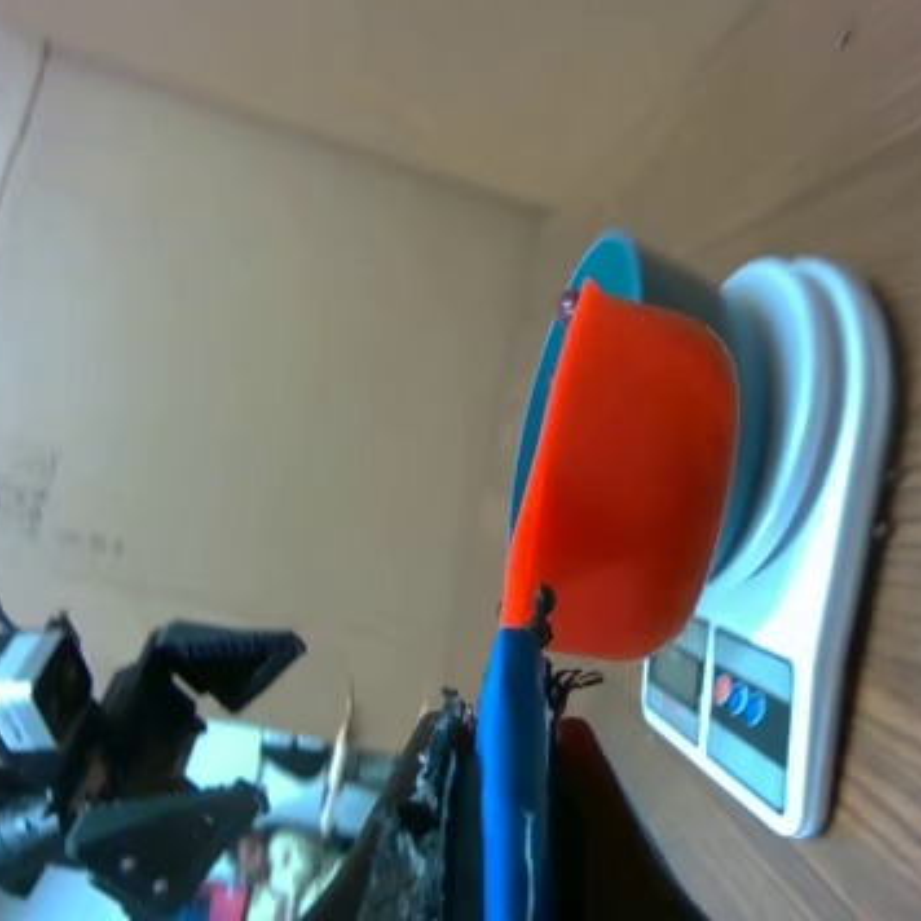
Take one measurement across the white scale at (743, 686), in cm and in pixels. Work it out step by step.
Actual size ≈ 21.6 cm
Opposite edges: (728, 790), (816, 259)
Size in the image = √((816 − 728)² + (790 − 259)²) = 538 px
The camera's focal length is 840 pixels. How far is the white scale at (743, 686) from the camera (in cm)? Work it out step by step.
Depth = focal length × actual size ÷ size in the image = 840 × 21.6 ÷ 538 = 33.7 cm
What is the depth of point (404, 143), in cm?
97.8
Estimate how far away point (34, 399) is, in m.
1.004
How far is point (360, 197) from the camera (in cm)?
107.4
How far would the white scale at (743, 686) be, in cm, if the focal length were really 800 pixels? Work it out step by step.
Depth = focal length × actual size ÷ size in the image = 800 × 21.6 ÷ 538 = 32.1 cm
